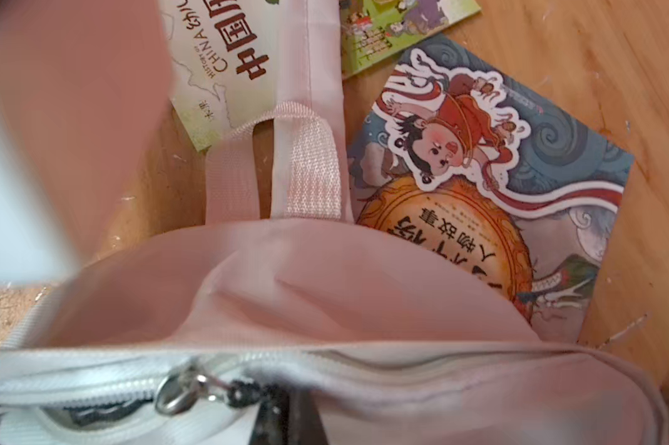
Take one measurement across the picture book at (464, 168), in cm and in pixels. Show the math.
True size ~ 17.2 cm
Edge pixels: (370, 109), (603, 255)
Size in pixels = sqrt((603 - 370)**2 + (255 - 109)**2) = 275 px
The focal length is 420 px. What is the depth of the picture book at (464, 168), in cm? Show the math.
Distance = focal length * true size / size in pixels = 420 * 17.2 / 275 = 26.3 cm
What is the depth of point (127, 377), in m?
0.10
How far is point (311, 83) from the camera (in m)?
0.27
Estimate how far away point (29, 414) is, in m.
0.11
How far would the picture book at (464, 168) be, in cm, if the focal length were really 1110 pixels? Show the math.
Distance = focal length * true size / size in pixels = 1110 * 17.2 / 275 = 69.4 cm
